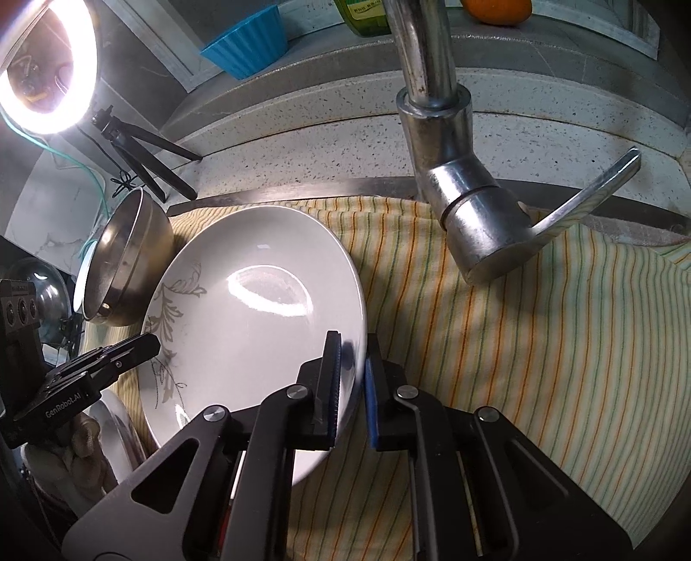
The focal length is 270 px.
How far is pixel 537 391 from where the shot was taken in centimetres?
9.8

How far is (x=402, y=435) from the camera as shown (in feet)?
0.21

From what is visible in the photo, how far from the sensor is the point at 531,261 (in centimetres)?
11.9

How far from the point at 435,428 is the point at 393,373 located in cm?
3.1

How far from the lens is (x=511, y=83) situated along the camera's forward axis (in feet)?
0.54

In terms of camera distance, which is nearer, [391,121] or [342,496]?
[342,496]

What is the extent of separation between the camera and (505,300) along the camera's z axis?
0.12 meters

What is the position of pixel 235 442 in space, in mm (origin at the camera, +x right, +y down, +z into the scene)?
(-33, 50, 61)

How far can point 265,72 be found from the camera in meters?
0.23

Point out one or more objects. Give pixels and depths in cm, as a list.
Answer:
- striped cloth (539, 345): 10.5 cm

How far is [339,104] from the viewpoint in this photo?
0.25 meters

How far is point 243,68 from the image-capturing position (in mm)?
231

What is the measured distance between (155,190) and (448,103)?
0.44 metres

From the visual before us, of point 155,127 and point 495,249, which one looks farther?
point 155,127

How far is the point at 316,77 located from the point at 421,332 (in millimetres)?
266

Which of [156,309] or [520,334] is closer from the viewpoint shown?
[520,334]

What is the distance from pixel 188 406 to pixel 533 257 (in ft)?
0.79

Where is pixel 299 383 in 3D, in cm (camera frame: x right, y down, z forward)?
(-1.7, 3.8, 8.6)
